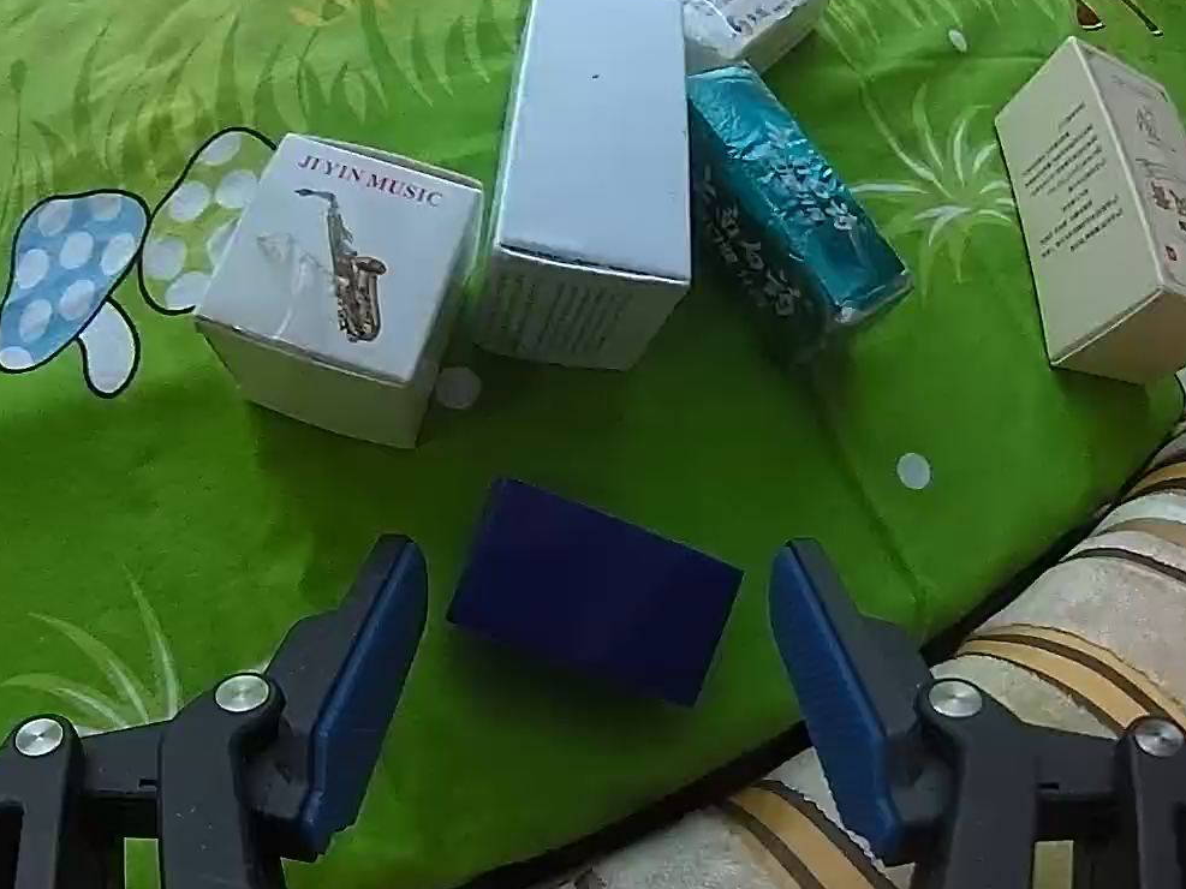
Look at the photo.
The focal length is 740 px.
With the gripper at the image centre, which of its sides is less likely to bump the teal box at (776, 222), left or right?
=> left
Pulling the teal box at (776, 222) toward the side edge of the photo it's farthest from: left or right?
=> left
